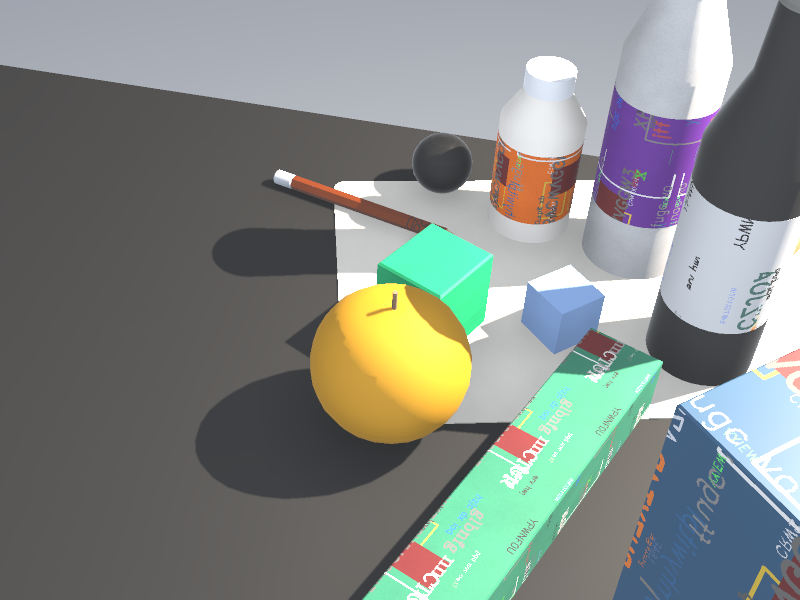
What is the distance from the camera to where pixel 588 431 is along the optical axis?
1.682ft

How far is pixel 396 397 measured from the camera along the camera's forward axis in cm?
50.0

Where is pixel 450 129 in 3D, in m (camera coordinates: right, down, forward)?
(0.109, -0.367, 2.290)

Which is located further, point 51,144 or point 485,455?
point 51,144

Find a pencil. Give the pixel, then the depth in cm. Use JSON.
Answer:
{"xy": [351, 202], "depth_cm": 68.6}

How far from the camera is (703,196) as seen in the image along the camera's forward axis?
525mm

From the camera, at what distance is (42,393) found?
0.563 metres

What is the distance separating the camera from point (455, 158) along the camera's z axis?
0.684 m

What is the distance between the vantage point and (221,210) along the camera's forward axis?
27.04 inches

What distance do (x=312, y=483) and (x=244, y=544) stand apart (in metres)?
0.047

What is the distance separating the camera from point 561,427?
514mm

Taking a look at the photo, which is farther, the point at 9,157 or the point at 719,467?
the point at 9,157

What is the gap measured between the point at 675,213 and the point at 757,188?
123mm

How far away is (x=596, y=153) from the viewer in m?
2.249

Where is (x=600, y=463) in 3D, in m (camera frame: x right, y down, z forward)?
(0.099, 0.081, 0.525)

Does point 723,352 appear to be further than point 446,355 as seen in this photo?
Yes

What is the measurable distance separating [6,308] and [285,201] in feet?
0.614

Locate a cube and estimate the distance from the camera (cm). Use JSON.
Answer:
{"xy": [561, 308], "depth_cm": 58.5}
